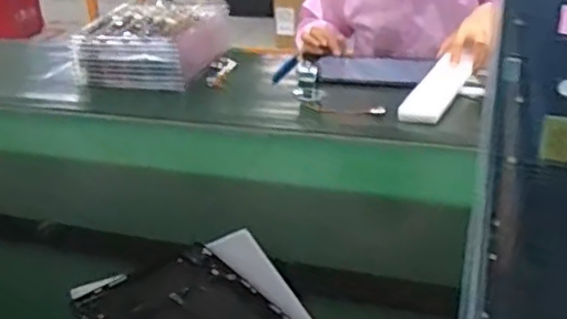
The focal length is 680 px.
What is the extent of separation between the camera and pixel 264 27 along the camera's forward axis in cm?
291.7

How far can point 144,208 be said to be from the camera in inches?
38.87

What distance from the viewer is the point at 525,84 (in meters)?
0.199

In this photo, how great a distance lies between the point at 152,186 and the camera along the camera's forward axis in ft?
3.197

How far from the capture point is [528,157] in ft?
0.693

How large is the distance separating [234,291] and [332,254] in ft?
0.845

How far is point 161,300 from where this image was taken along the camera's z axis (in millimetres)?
666

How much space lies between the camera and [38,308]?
1.179 meters

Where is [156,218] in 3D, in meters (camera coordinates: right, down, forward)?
(-0.188, 0.087, 0.984)

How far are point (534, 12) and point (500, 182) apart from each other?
0.181 feet

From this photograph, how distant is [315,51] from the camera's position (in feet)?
4.156

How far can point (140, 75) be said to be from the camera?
1.193 metres

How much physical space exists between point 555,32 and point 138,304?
1.819 feet

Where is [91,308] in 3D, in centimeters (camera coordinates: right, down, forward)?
(-19.4, 15.0, 66.8)

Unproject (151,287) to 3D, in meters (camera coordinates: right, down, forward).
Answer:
(-0.137, 0.132, 0.688)

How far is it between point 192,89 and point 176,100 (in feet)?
0.117

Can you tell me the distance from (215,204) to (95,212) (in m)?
0.205

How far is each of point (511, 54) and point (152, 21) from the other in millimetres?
1150
